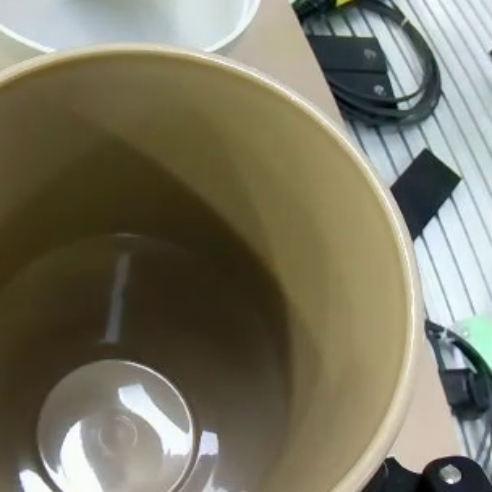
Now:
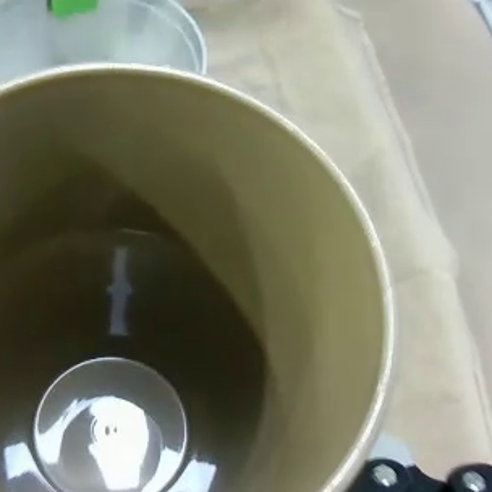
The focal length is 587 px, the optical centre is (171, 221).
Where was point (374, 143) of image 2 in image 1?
hidden
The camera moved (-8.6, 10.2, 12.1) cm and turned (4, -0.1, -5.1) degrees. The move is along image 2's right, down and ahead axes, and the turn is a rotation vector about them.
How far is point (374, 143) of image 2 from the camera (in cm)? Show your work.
Same point in image 1: hidden, so can't triangulate
Depth: about 29.2 cm
